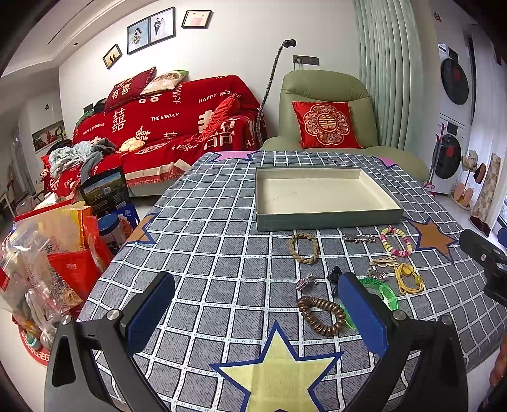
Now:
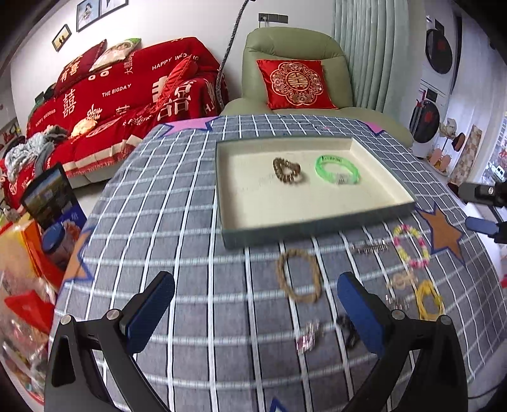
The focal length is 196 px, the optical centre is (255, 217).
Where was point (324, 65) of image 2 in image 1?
[351, 106]
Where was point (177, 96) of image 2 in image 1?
[223, 130]
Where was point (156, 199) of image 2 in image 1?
[210, 201]
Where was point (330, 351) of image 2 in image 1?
[321, 296]
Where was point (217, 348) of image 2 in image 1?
[242, 283]
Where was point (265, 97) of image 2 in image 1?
[298, 136]
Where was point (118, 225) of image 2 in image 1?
[179, 213]
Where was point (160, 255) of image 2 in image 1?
[211, 231]
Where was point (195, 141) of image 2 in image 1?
[240, 167]
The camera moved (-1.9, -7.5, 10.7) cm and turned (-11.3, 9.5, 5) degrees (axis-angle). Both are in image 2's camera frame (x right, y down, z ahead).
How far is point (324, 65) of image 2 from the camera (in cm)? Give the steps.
Same point in image 1: (351, 106)
Lens distortion: too large to triangulate
Estimated depth ~ 95.7 cm
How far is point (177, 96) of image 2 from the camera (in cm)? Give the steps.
Same point in image 1: (223, 130)
Lens distortion: too large to triangulate
Estimated depth ~ 74.1 cm
